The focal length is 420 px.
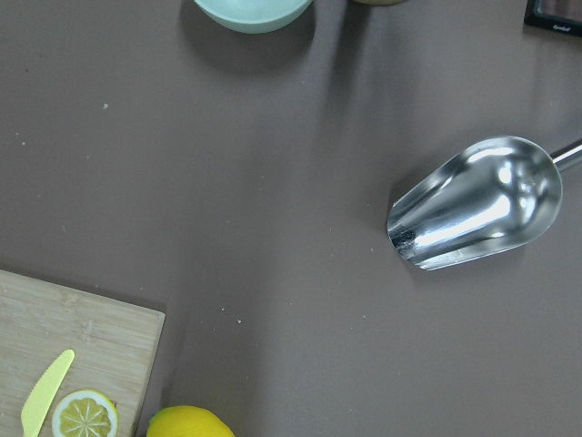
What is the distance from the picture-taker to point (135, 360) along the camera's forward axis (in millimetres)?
382

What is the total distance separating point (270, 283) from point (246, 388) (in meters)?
0.100

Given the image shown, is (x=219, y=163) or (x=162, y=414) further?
(x=219, y=163)

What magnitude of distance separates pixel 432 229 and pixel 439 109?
12.1cm

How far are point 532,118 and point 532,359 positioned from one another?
0.230 m

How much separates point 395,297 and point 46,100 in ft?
1.292

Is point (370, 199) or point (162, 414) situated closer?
point (162, 414)

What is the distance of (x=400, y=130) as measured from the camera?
410 millimetres

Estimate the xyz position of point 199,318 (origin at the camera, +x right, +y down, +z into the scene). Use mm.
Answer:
(-88, 96, 401)

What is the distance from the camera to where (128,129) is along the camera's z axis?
41.6 centimetres

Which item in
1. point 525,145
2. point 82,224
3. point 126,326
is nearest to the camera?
point 525,145

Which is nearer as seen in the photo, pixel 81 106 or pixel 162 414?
pixel 162 414

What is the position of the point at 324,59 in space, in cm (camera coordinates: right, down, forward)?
(3.2, -15.6, 41.7)

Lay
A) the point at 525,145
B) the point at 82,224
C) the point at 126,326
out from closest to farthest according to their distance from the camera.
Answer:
the point at 525,145
the point at 126,326
the point at 82,224

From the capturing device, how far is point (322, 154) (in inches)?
16.14

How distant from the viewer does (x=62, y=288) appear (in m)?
0.390

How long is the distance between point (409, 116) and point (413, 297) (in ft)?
0.574

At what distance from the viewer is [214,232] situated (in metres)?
0.407

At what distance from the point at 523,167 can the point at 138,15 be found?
0.394 meters

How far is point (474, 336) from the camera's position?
0.396 m

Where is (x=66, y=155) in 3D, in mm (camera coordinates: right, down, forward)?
(-223, -61, 415)

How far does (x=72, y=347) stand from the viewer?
1.258 ft

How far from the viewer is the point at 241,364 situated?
0.397 metres
